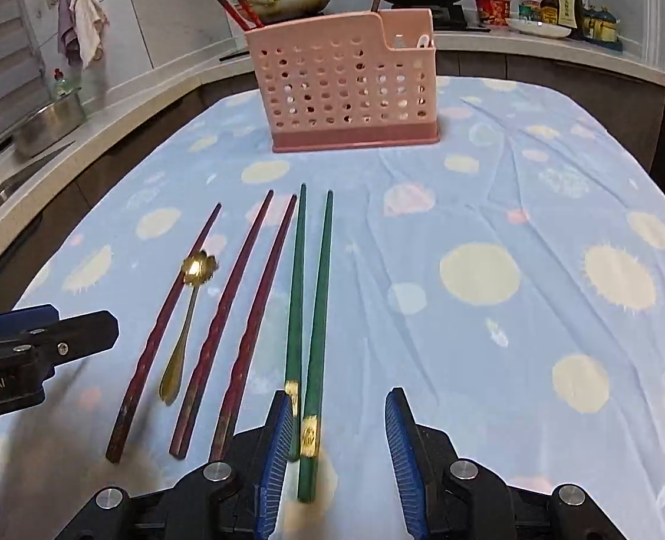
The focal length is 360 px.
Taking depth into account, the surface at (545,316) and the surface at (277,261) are 17.5 cm apart.
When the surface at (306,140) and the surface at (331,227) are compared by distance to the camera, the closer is the surface at (331,227).
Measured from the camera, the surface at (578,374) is 15.0 cm away.
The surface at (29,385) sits 8.5 cm from the camera.
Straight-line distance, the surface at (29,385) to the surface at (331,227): 22.0 cm.
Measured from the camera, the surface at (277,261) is 24.9 cm away.
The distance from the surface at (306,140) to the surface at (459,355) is 29.3 cm.
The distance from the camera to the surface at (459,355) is 17.3 cm.
